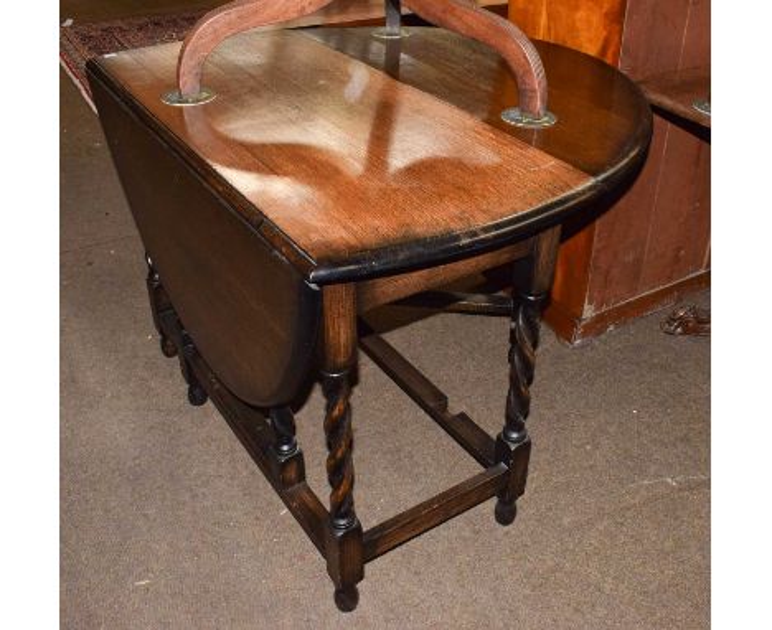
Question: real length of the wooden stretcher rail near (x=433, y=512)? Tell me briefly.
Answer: The maximum extent of the wooden stretcher rail near (x=433, y=512) is roughly 0.31 m.

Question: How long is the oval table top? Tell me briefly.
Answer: Taking its longest dimension, the oval table top measures about 0.94 m.

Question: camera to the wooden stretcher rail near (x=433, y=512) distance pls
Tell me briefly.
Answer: The z-distance from the camera to the wooden stretcher rail near (x=433, y=512) is 2.38 m.

